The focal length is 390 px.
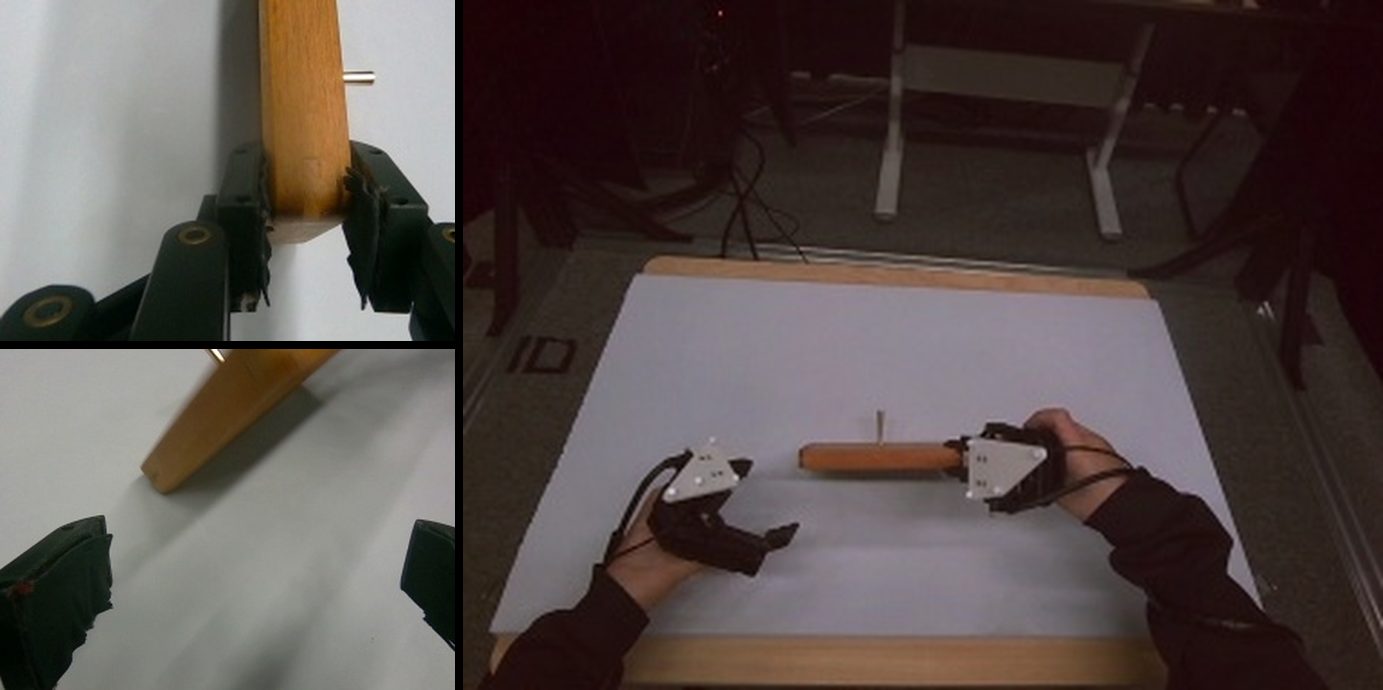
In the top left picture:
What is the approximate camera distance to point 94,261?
165 mm

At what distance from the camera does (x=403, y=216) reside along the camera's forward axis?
0.072 m

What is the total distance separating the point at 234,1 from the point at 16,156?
0.146 metres

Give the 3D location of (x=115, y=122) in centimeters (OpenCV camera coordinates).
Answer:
(-4.9, -2.2, 18.1)

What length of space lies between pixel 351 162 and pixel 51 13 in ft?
0.489

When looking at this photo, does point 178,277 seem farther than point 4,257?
No

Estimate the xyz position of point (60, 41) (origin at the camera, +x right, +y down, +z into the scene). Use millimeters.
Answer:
(-72, -56, 176)

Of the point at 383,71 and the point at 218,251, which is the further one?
the point at 383,71

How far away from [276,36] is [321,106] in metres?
0.025

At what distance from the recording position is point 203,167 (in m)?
0.197

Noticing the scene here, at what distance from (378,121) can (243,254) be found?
0.228 metres

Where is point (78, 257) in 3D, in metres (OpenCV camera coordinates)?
(-0.059, 0.034, 0.162)

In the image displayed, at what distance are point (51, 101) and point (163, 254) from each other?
12.6cm

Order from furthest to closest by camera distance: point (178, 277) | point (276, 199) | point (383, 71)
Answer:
1. point (383, 71)
2. point (276, 199)
3. point (178, 277)

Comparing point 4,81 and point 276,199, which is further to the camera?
point 4,81

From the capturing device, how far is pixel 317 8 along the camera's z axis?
0.381 feet

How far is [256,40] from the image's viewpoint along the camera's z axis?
0.752 ft

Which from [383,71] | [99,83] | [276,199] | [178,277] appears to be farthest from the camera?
[383,71]

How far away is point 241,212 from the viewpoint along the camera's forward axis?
7.6 cm

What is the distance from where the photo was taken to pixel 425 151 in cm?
29.5

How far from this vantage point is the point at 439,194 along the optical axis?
0.292 meters

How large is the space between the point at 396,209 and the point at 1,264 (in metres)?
0.140

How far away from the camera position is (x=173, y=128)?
0.193m
